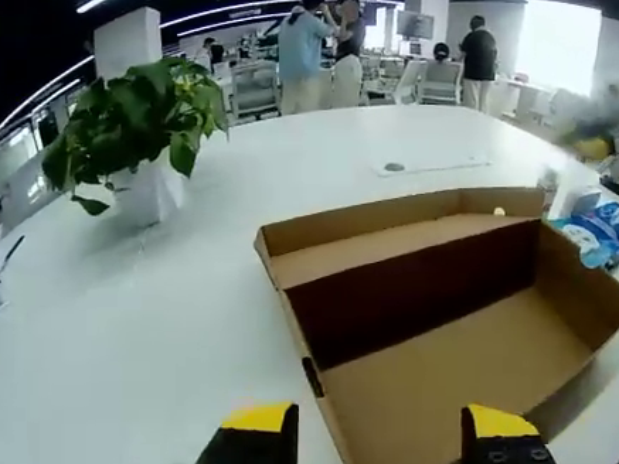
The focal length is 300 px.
Of the point at x=402, y=33 and the point at x=317, y=242, the more remote from the camera is the point at x=402, y=33.
As the crow flies, the point at x=237, y=307 to the point at x=402, y=33 is 3.71 m.
The estimated depth of the point at x=418, y=29 from the camera is 2.83 m.
The z-distance from the camera to the point at x=446, y=57 is 2.43 m.
